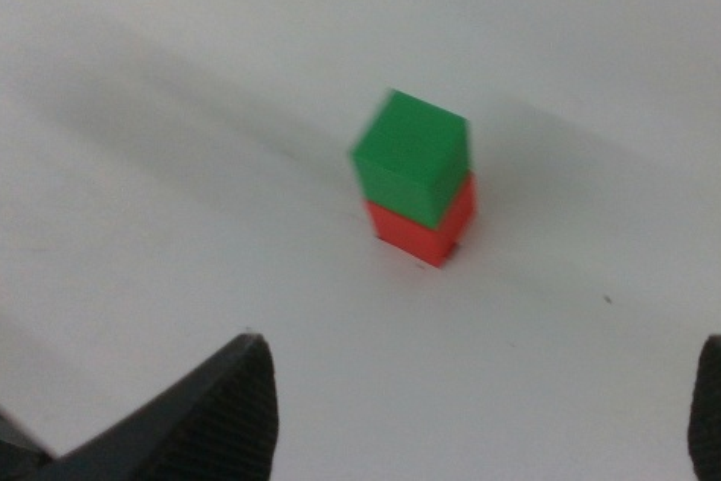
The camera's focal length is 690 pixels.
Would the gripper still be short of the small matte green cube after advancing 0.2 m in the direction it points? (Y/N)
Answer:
Y.
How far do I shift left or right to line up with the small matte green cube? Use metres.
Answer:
Left: 0.028 m.
